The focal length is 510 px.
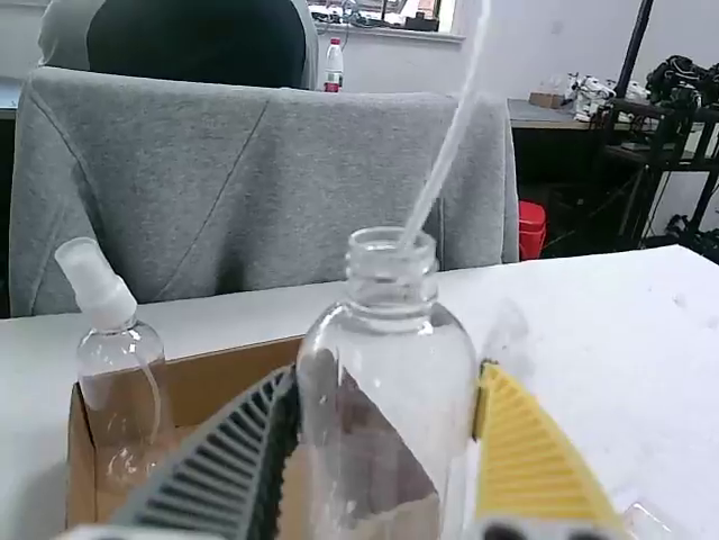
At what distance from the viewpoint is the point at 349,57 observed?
2.70 meters

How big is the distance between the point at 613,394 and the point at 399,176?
0.29m

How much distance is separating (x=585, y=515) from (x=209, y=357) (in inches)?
11.65

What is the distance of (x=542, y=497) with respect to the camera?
8.7 cm

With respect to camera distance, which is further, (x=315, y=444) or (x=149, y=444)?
(x=149, y=444)

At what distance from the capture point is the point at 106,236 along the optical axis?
19.70 inches

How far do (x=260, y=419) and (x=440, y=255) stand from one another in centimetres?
52.9

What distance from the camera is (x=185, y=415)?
35.3cm

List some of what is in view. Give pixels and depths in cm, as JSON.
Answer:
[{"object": "brown cardboard box", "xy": [215, 377], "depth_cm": 34.9}]

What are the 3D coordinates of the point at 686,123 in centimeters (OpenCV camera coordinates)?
(136.9, -61.9, 213.4)

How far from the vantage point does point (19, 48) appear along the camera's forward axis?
196.1 centimetres

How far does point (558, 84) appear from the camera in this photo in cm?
291.2

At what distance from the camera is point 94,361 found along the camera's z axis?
0.28m

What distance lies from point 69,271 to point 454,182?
431mm

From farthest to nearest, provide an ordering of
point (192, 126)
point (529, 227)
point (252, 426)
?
point (529, 227)
point (192, 126)
point (252, 426)

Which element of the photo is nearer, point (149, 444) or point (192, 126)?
point (149, 444)

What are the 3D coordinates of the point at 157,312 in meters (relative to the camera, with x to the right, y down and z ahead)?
(-0.203, 0.041, 0.506)

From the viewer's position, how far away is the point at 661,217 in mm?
2804
